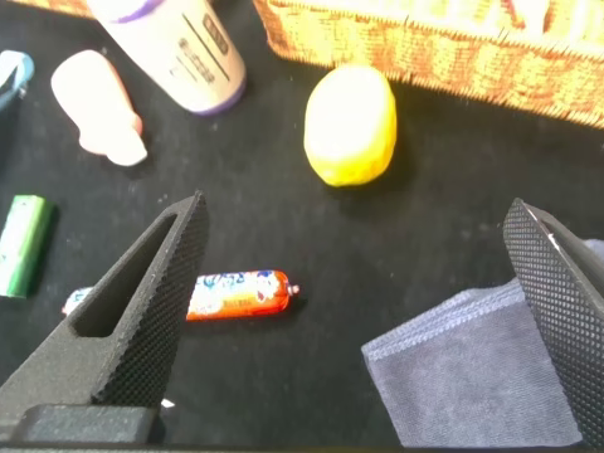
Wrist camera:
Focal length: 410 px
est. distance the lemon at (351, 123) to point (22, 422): 22.0 centimeters
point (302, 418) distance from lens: 25.5 centimeters
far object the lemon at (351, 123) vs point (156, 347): The lemon at (351, 123)
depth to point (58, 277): 33.6 centimeters
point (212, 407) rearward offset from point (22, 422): 20.8 centimeters
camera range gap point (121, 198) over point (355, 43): 5.8 centimeters
